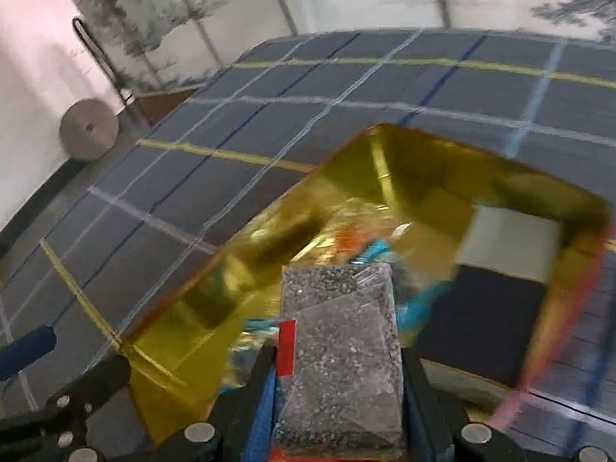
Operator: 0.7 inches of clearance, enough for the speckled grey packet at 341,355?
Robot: No
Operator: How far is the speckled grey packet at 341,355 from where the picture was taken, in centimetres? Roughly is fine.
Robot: Looks like 11 centimetres.
